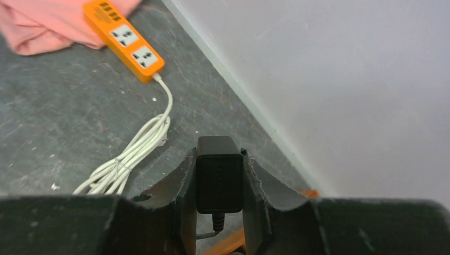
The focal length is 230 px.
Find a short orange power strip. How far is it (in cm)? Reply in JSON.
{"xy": [121, 36], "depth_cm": 39.3}
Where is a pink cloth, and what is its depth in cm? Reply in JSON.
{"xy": [42, 24], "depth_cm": 37.5}
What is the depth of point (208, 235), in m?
0.38
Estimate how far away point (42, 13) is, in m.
0.38
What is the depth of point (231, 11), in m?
0.42
